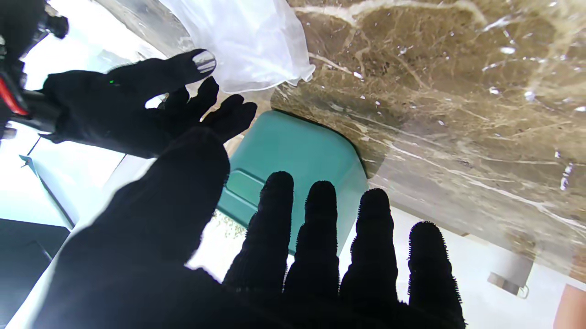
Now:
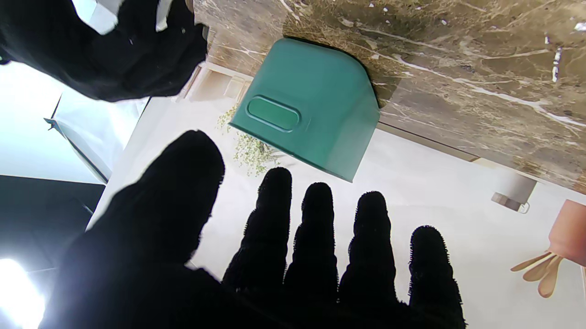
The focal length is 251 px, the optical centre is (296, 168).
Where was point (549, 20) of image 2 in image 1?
[562, 138]
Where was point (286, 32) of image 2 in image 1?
[273, 105]
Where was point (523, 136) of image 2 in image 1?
[522, 227]
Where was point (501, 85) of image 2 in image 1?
[502, 183]
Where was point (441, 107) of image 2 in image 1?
[433, 189]
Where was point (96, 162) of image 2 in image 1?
[65, 205]
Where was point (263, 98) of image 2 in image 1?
[244, 173]
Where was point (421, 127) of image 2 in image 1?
[411, 201]
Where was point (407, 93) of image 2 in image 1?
[397, 172]
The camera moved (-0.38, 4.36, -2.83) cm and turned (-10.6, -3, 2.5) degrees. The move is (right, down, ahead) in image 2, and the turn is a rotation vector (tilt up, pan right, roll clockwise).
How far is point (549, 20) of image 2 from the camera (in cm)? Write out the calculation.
In image 1: (562, 138)
Lens distortion: too large to triangulate
Depth: about 14.7 cm
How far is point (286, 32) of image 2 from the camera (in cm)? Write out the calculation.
In image 1: (273, 105)
Lens distortion: small
Without the rotation = (273, 105) rotated by (10.6, 3, -2.5) degrees = (281, 54)
Parallax in y = 54 - 32 = 22 px
Pixels from centre = 54 - 168 = -114 px
Depth = (focal length * move down - pixels from centre * move ahead) / parallax = (251 * 4.36 - (-114) * (-2.83)) / 22 = (1094.36 - 322.62) / 22 = 771.74 / 22 = 35.1 cm
